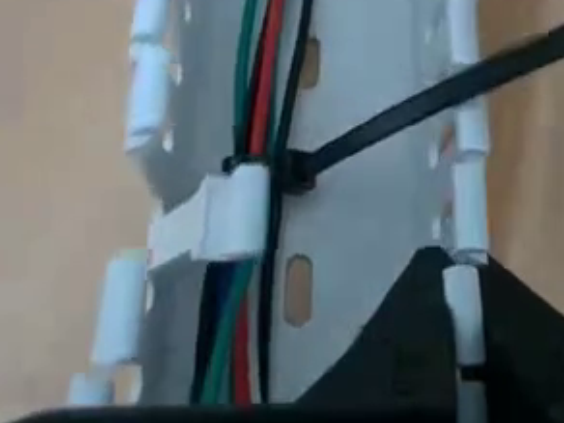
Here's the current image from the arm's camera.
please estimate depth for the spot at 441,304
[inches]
3.2 in
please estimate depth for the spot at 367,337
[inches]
2.8 in
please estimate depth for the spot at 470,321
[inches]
3.2 in
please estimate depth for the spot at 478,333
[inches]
3.1 in
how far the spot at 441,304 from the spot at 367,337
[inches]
0.5 in
